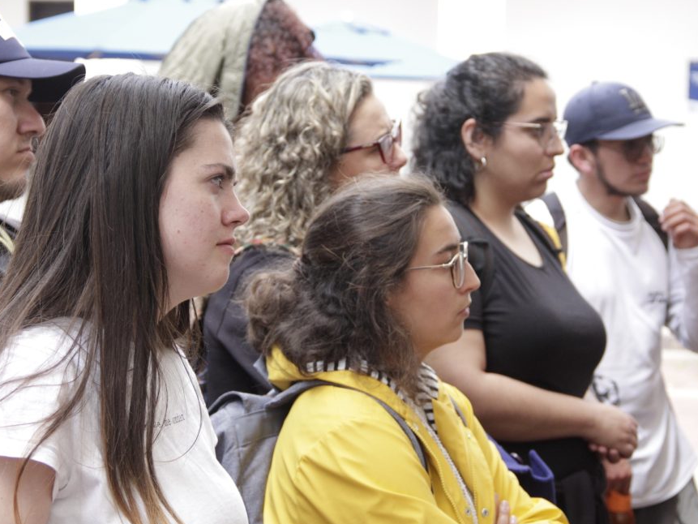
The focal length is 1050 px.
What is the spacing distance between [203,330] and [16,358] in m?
1.24

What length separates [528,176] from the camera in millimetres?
3166

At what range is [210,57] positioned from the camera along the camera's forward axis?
3478 mm

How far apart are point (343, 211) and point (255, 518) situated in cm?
69

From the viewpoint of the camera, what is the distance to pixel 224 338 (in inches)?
102

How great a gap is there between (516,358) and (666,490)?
0.95 meters

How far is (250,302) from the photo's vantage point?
2405 mm

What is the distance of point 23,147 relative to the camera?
90.4 inches

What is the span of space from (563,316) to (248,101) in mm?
1341

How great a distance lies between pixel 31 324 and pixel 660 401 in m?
2.56

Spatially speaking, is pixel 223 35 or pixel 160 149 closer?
pixel 160 149

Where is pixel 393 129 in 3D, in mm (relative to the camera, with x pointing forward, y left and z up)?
(2954, -125, 373)

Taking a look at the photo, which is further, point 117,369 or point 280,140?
point 280,140

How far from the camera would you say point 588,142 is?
12.7ft

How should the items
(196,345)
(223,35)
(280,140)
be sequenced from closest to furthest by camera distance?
(196,345) < (280,140) < (223,35)

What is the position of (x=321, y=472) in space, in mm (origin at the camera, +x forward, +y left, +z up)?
(2088, 55, -418)

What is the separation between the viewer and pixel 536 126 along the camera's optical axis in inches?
126

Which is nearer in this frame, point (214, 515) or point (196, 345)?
point (214, 515)

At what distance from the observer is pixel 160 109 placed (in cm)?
163

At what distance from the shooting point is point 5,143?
89.4 inches

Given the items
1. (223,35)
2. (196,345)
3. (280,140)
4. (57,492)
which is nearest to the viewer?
(57,492)

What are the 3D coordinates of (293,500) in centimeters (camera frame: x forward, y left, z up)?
(211, 11, -48)

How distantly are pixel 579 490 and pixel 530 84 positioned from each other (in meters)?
1.22
